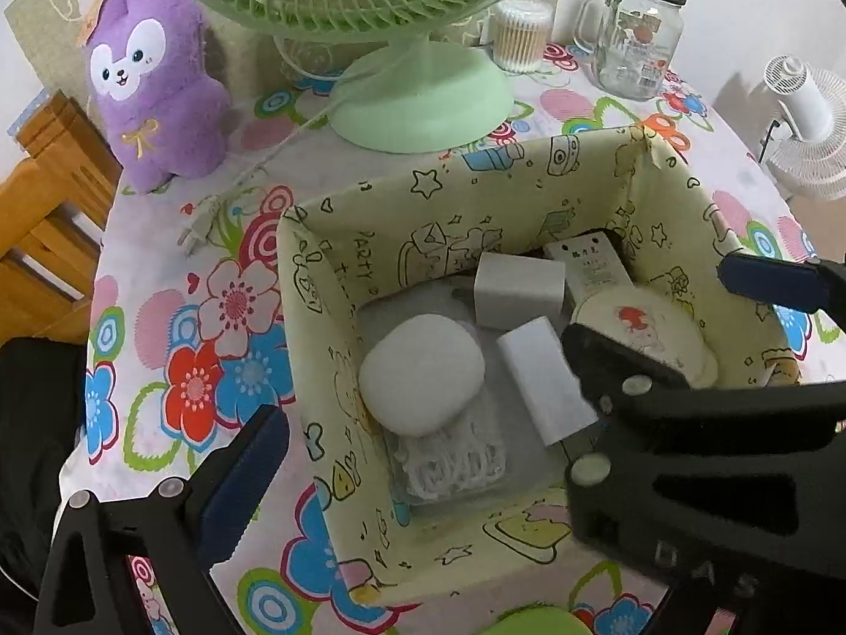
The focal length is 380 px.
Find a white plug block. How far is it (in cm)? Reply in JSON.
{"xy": [516, 290], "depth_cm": 18.1}
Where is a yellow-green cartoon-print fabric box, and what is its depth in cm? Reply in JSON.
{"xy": [349, 248], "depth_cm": 16.9}
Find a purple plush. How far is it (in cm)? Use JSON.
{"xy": [162, 110], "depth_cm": 21.8}
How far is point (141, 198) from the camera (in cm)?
28.3
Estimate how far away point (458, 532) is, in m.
0.128
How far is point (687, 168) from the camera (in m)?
0.150
